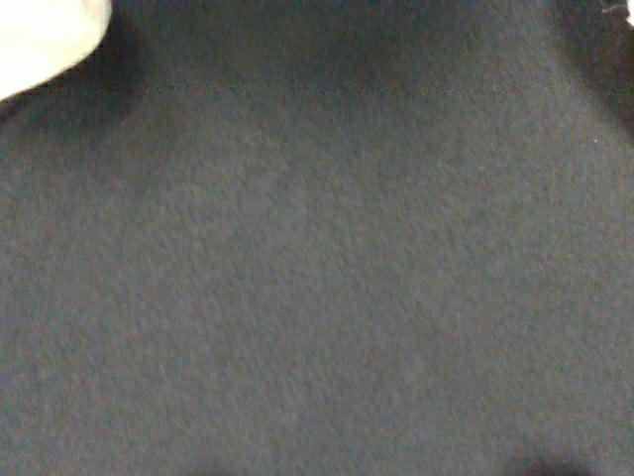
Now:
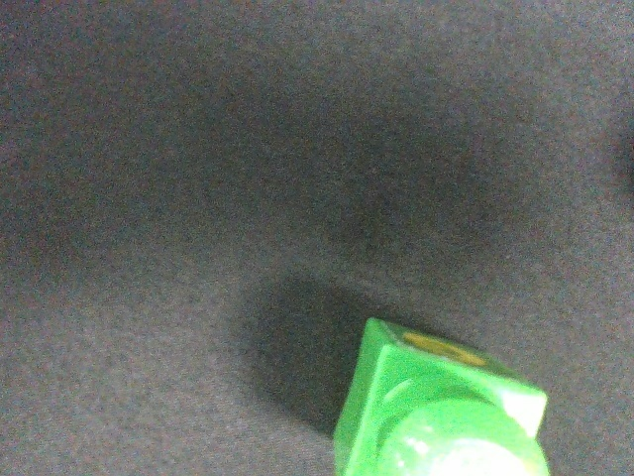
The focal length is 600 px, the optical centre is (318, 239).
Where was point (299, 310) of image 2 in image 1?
out of view
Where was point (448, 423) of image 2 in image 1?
out of view
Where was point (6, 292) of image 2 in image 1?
[21, 389]
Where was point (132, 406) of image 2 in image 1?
out of view
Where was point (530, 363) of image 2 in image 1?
out of view
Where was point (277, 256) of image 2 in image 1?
[226, 448]
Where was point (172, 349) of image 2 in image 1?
out of view
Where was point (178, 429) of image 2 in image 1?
out of view
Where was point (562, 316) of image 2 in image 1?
out of view
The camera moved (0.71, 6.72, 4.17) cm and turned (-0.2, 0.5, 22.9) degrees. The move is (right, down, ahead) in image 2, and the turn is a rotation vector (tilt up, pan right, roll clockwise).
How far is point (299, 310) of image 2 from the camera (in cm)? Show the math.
In image 1: out of view, so can't triangulate
Estimated depth: about 14.8 cm
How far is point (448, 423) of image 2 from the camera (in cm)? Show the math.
In image 1: out of view, so can't triangulate
Estimated depth: about 9.3 cm
